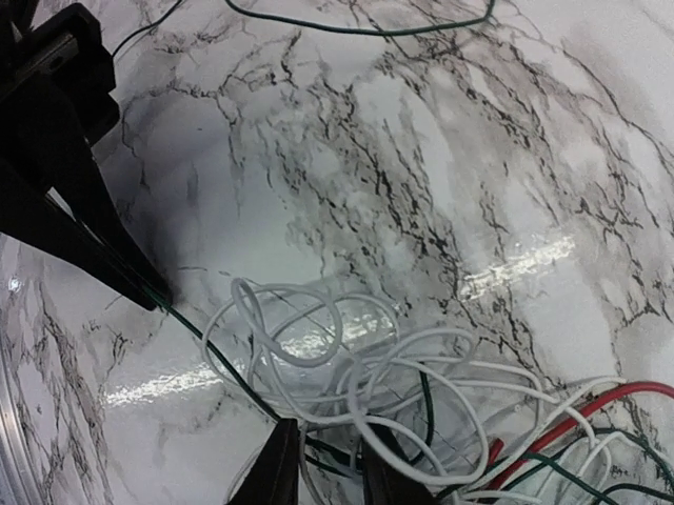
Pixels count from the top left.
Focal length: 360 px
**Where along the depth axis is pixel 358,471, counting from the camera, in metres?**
0.104m

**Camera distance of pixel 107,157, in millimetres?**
157mm

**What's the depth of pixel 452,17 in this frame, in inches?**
4.7in

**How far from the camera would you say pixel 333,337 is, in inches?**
4.5in

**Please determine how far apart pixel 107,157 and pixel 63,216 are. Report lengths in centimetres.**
8.1cm

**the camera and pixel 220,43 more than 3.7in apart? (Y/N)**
Y

